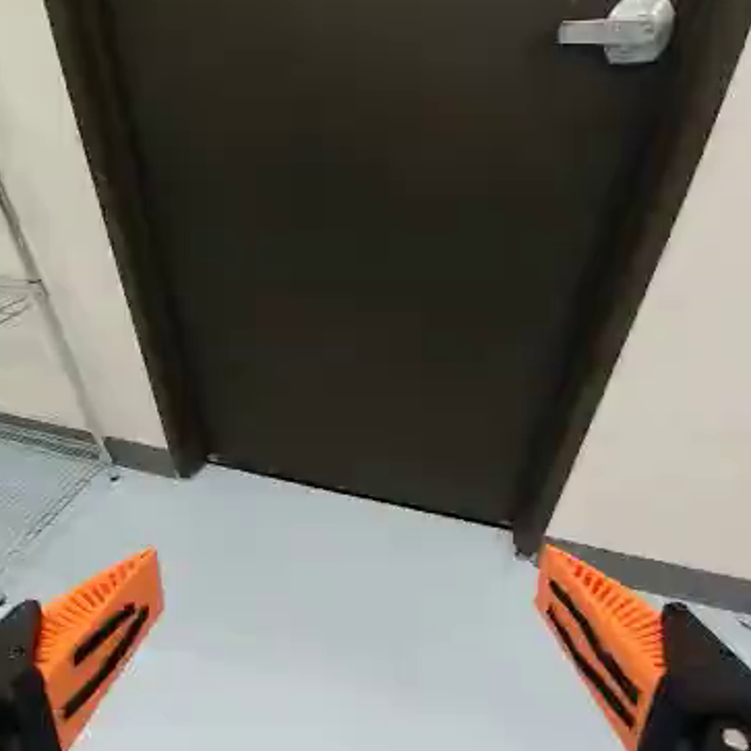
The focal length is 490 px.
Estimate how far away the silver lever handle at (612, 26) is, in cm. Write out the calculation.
True size ~ 14.2 cm
Opposite edges: (559, 26), (671, 26)
Size in pixels = 671 - 559 = 112 px
Distance = focal length * true size / size in pixels = 490 * 14.2 / 112 = 62.1 cm
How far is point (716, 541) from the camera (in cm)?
103.6
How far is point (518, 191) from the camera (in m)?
0.803
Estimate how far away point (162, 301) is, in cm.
110.7
